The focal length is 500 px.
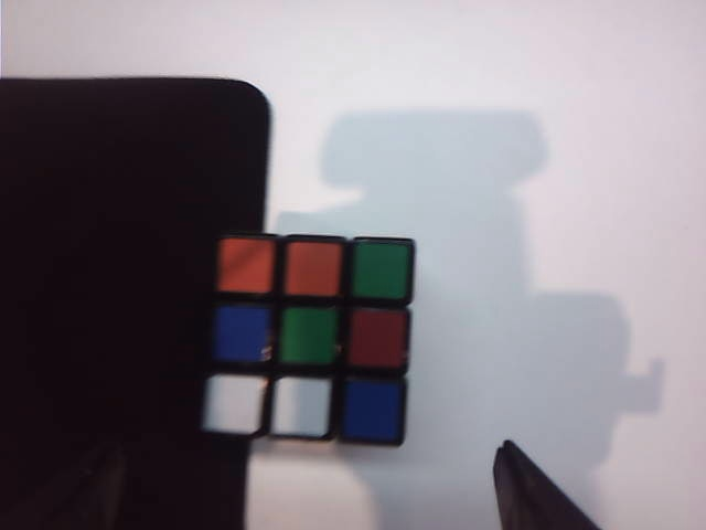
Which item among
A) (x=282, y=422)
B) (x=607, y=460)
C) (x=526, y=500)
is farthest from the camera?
(x=607, y=460)

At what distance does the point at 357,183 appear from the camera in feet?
0.659

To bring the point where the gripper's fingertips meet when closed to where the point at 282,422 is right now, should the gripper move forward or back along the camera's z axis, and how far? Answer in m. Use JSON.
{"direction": "forward", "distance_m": 0.045}

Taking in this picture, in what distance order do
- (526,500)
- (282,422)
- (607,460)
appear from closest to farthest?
(526,500) < (282,422) < (607,460)

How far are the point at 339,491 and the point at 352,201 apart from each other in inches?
4.51

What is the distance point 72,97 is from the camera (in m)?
0.206

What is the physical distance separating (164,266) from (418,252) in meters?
0.102

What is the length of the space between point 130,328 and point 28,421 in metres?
0.057

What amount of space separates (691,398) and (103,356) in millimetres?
229

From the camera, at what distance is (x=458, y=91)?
19.9 cm

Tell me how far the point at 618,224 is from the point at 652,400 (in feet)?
0.223

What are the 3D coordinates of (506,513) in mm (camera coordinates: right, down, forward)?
(27, 46, 92)

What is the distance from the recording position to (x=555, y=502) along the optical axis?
3.16 inches

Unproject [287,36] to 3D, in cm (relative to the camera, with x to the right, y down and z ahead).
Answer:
(-2.9, -9.2, 20.5)

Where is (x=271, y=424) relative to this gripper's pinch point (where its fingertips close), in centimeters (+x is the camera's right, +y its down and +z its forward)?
(-1.6, 0.8, 4.5)

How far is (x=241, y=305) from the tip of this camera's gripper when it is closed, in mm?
59

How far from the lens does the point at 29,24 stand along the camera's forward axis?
0.212 m

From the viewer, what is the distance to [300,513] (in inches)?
7.81

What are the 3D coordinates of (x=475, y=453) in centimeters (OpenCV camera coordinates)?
(4.5, 7.3, 19.5)

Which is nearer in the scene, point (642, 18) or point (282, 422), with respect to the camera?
point (282, 422)

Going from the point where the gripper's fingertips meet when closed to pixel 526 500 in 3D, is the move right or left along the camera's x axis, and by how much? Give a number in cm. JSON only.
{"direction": "right", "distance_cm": 3.6}

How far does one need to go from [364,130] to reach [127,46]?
105mm

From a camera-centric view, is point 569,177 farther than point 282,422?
Yes

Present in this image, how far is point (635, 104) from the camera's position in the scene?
195mm

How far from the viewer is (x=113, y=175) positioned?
204 mm

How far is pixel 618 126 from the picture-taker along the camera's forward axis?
0.640 ft

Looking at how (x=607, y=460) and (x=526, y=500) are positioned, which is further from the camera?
(x=607, y=460)
